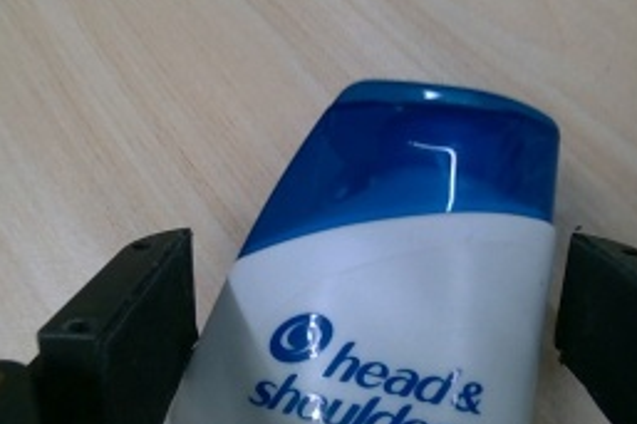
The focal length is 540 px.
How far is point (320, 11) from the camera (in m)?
0.135
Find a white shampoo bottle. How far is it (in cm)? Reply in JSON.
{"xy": [382, 410], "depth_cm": 8.0}
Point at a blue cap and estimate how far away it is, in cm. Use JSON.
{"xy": [420, 169], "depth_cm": 7.7}
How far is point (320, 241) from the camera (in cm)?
7.7
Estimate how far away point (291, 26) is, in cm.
13.5
